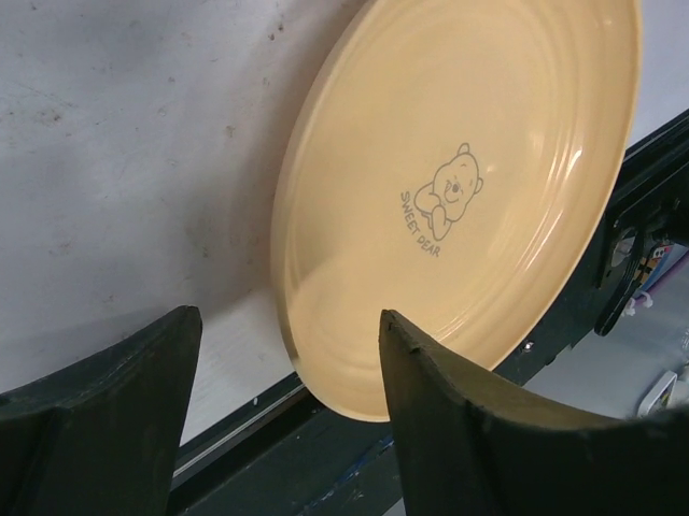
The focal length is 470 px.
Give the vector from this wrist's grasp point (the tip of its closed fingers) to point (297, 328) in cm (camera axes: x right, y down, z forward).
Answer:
(0.1, 0.7, 2.0)

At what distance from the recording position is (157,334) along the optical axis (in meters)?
0.109

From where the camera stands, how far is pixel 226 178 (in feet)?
0.464

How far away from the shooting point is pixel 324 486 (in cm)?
25.1

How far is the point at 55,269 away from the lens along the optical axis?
0.119 meters

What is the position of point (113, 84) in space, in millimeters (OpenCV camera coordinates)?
(-57, -43, 111)

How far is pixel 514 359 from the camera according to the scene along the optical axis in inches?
13.09

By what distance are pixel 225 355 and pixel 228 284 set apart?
0.099 feet

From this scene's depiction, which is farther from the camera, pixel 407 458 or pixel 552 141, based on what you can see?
pixel 552 141

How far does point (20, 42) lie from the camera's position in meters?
0.096

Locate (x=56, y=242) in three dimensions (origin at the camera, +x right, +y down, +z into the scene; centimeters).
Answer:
(-7.6, -0.4, 11.7)

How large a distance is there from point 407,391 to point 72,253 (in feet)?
0.310

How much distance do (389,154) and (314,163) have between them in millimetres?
34

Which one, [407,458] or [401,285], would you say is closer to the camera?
[407,458]

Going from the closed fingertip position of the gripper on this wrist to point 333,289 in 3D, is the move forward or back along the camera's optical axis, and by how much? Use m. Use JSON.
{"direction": "forward", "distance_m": 0.036}

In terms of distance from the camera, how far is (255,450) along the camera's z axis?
0.681 ft

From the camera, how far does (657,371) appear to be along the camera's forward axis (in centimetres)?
66.5

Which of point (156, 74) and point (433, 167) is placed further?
point (433, 167)

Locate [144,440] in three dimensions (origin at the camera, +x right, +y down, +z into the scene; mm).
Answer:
(-42, 38, 94)

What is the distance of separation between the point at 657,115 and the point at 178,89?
0.321 meters

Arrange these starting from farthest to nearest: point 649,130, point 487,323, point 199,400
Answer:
1. point 649,130
2. point 487,323
3. point 199,400

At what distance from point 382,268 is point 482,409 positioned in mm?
130

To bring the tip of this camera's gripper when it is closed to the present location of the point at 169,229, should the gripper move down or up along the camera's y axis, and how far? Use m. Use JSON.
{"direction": "up", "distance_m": 0.027}

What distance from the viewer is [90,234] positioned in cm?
12.2

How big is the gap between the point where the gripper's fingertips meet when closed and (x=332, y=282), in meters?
0.038

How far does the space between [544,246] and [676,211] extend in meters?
0.196

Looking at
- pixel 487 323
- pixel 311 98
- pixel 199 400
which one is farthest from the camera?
pixel 487 323
